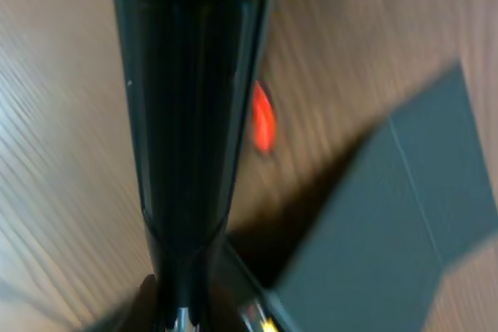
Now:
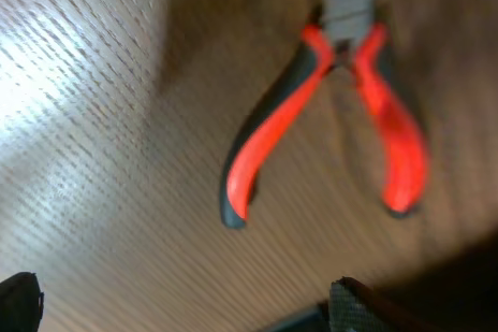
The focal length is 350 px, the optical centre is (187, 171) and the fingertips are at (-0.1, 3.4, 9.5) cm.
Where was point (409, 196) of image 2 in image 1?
[267, 137]
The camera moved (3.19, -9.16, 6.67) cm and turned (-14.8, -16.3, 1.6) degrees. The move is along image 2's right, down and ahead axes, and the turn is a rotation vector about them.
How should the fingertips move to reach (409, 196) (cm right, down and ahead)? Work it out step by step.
In image 1: (267, 137)
Lens distortion: small
With the camera's turn undone = (267, 137) rotated by (14.8, 16.3, -1.6) degrees = (390, 26)
Parallax in y = 26 − 196 = -170 px
Pixels from centre = 26 − 171 = -145 px
Depth = (focal length × move down − pixels from centre × move ahead) ÷ parallax = (350 × (-9.16) − (-145) × 6.67) ÷ (-170) = (-3206 − (-967.15)) ÷ (-170) = -2238.85 ÷ (-170) = 13.2 cm
Right of the camera = (x − centre x) × depth ÷ focal length = (409 − 187) × 13.2 ÷ 350 = 8.4 cm
Down from the camera = (y − centre y) × depth ÷ focal length = (196 − 171) × 13.2 ÷ 350 = 0.9 cm
From the fingertips = (right, down, depth) − fingertips = (8.4, 0.9, 13.2) − (-0.1, 3.4, 9.5) = (8.5, -2.5, 3.7) cm
Between the fingers? no
